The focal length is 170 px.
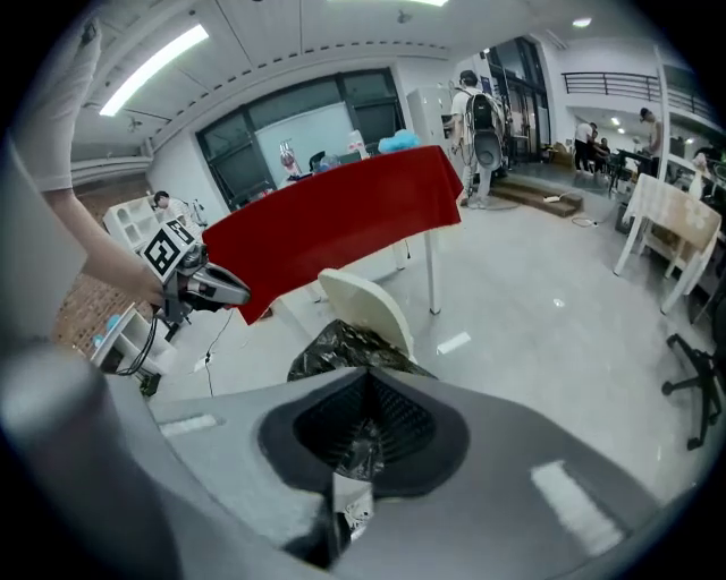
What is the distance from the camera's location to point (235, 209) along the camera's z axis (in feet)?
8.505

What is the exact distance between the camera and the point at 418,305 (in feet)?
3.327

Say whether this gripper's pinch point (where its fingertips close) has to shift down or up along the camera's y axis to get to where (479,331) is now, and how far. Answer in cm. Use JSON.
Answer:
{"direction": "down", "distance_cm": 17.4}

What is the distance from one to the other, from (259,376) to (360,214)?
1.093 meters

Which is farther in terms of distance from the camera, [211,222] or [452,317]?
[211,222]

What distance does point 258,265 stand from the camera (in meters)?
0.494

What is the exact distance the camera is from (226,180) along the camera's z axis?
227.9 cm

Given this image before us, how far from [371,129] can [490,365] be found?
3.760 m

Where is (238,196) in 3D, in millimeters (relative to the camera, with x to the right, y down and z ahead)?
(-2326, -1638, 2491)

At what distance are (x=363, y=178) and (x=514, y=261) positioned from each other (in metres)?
1.270

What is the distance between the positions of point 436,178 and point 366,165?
22.3cm

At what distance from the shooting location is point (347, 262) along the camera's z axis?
0.577 metres

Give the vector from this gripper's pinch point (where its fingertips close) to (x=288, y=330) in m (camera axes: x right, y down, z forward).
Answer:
(-0.549, 0.262, 1.038)

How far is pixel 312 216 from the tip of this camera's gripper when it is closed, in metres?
0.467

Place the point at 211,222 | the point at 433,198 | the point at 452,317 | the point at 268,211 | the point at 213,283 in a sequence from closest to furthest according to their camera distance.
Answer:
1. the point at 213,283
2. the point at 268,211
3. the point at 433,198
4. the point at 452,317
5. the point at 211,222

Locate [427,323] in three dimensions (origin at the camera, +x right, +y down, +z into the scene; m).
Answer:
(0.330, 0.203, 0.894)

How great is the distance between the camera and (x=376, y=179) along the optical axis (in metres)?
0.449

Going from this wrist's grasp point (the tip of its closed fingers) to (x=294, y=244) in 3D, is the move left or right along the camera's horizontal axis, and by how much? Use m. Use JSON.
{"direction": "left", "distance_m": 0.214}

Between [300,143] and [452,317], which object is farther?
[300,143]

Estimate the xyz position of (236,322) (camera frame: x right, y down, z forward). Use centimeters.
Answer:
(-126.4, 35.2, 141.9)

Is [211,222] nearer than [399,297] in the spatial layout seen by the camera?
No

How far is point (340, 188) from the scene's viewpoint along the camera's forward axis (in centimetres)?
44.4

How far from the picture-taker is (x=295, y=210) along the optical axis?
0.447 m

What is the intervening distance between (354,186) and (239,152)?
3390mm

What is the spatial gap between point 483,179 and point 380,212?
84.17 inches

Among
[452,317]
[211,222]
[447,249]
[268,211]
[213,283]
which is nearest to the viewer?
[213,283]

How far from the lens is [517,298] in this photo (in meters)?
0.809
